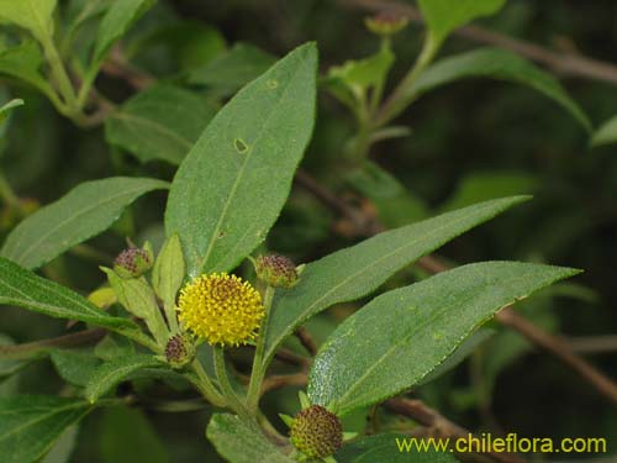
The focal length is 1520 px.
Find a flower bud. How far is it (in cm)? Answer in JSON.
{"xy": [316, 432], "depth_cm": 18.7}
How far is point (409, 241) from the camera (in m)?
0.20
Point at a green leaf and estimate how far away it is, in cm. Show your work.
Position in the image: (416, 331)
Endpoints: (307, 390), (574, 269)
Apparent span = sqrt((574 - 307)**2 + (390 - 269)**2) = 293 px
Actual span ~ 3.7 cm
Distance from the camera = focal length * actual span / apparent span = 1520 * 3.7 / 293 = 19.2 cm
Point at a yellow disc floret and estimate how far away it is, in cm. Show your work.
Position in the image: (221, 309)
Endpoints: (179, 298), (260, 320)
Apparent span = sqrt((260 - 179)**2 + (320 - 298)**2) = 84 px
Actual span ~ 1.1 cm
Distance from the camera = focal length * actual span / apparent span = 1520 * 1.1 / 84 = 19.9 cm
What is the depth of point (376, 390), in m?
0.19
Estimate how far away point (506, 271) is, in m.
0.19
